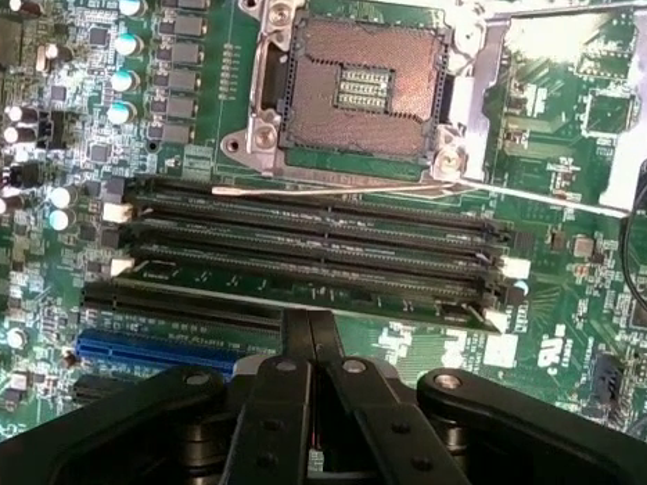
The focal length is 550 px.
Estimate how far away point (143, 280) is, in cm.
19.0
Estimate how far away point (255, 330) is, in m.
0.216
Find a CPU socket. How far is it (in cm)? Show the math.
Position in the image: (359, 90)
Edges: (288, 78), (440, 97)
Apparent span = sqrt((440 - 288)**2 + (97 - 78)**2) = 153 px
Actual span ~ 5.8 cm
Depth = focal length * actual span / apparent span = 550 * 5.8 / 153 = 20.8 cm
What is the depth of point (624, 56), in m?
0.199
